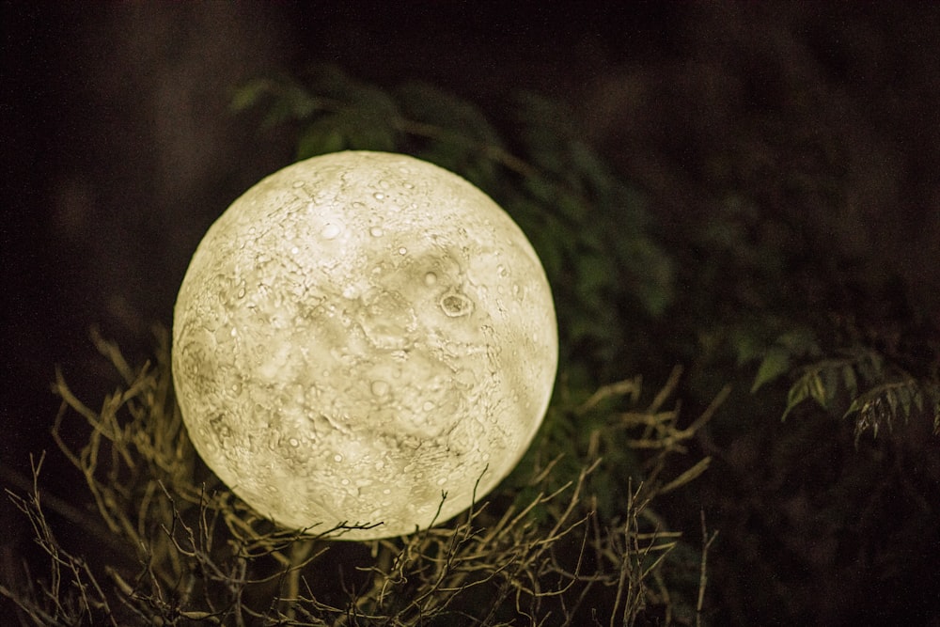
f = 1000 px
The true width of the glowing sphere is 200 millimetres.
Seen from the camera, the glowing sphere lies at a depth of 500 millimetres.
